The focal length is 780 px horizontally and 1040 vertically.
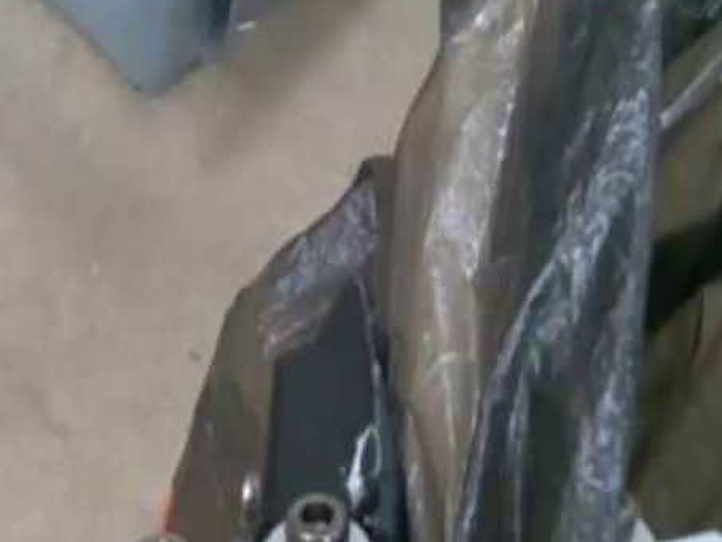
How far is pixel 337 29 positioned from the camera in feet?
2.34

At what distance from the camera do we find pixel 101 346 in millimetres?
474

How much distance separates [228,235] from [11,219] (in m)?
0.15

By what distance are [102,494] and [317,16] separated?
0.40m

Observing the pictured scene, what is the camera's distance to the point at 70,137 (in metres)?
0.53

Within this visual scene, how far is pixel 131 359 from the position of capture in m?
0.48

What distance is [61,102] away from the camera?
0.55m

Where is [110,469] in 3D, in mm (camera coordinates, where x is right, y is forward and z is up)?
(-146, 440, -87)

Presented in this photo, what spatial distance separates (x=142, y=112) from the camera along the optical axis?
0.57 meters

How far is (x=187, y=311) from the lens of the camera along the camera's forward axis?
0.52 meters

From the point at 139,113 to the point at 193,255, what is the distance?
0.321 ft

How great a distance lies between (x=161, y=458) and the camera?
0.46 meters

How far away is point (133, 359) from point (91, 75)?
182 mm

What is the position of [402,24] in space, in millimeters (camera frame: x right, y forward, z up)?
(37, 757, 173)

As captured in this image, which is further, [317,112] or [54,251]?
[317,112]
